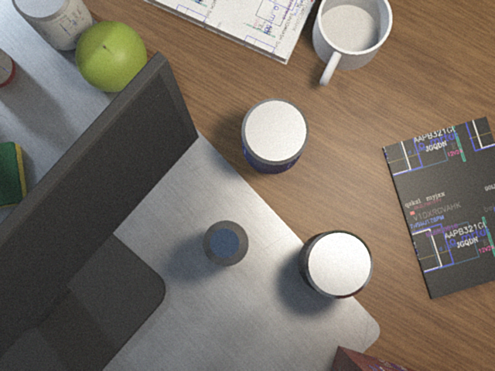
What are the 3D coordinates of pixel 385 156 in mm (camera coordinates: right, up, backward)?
(169, 36, -908)

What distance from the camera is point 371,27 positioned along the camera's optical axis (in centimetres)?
92.3

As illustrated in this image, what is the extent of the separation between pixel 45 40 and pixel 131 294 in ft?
1.07

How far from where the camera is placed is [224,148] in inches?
35.97

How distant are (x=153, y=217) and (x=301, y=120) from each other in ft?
0.75

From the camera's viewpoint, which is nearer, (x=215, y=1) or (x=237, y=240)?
(x=237, y=240)

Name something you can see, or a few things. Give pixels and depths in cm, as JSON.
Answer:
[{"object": "mug", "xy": [349, 33], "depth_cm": 92.3}, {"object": "can", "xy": [274, 135], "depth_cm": 80.4}]

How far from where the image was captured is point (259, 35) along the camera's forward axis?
0.90 m

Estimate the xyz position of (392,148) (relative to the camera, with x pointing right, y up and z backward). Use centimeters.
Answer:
(17.7, 4.5, -90.2)

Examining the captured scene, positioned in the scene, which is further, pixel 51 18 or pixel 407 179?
pixel 407 179

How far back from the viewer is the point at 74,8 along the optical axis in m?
0.83

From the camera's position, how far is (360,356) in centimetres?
83.7

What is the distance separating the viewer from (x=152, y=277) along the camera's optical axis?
88.9 centimetres

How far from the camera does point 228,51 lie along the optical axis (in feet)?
3.03

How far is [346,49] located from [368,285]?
0.29 m

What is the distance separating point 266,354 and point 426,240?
237mm

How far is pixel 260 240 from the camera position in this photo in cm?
90.4

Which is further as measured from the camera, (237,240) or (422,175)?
(422,175)
